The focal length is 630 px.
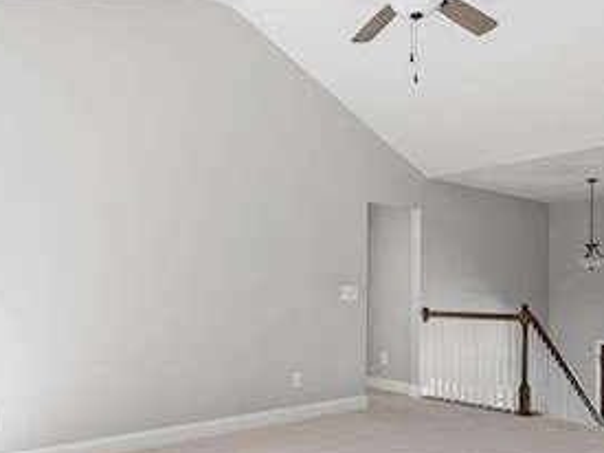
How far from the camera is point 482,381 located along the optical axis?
21.1 feet

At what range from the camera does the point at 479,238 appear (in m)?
7.86

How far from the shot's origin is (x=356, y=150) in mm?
6323

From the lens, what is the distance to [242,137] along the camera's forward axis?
5.42m

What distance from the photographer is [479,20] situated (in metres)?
3.47

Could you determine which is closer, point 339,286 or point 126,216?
point 126,216

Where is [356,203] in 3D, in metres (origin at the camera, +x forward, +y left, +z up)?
(6.25, -0.55, 0.20)

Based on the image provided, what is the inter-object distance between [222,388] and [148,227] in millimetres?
1429

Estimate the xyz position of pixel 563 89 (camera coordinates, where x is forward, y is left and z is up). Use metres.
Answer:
(5.01, -2.04, 1.05)

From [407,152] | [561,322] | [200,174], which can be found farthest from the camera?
[561,322]

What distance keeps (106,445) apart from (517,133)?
4.33 m

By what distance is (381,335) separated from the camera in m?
7.53

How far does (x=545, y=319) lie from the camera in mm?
8949

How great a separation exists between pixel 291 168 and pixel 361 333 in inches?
69.0

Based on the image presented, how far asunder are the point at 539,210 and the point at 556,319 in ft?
5.28

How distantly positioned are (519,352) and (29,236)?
14.8 feet

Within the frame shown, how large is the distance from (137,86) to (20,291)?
1701 mm

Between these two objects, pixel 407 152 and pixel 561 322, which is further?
pixel 561 322

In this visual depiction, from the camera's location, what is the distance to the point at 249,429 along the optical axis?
204 inches

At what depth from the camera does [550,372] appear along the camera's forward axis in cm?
635

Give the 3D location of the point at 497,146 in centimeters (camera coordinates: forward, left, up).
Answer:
(611, -188, 75)

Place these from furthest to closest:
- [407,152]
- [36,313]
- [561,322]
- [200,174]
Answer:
[561,322]
[407,152]
[200,174]
[36,313]

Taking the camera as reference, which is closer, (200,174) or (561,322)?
(200,174)
